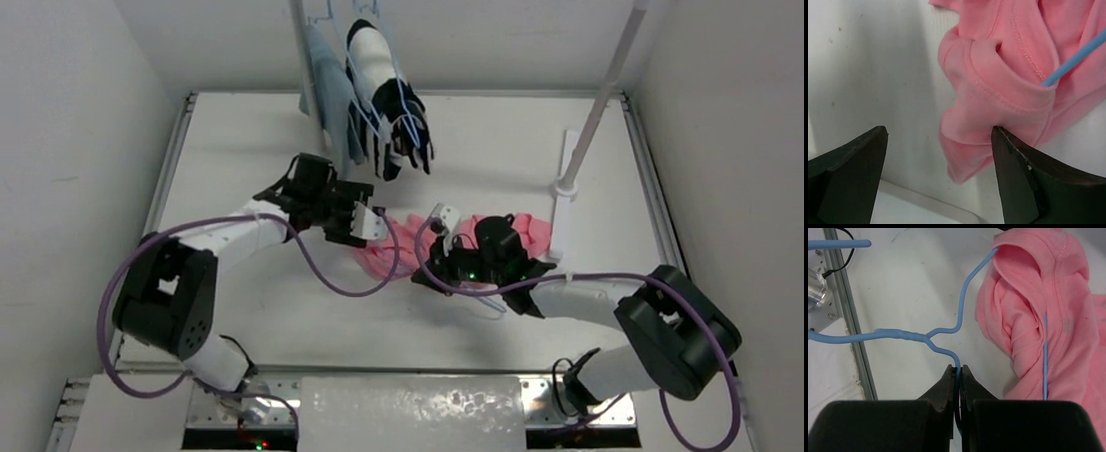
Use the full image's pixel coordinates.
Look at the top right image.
Input: Is the t-shirt at <1007, 47> leftwards compared to the claw?
Output: No.
Input: Forward gap along the approach axis between gripper tips and the t-shirt at <1007, 47>? Tell me briefly.
Output: 3.8 cm along the approach axis.
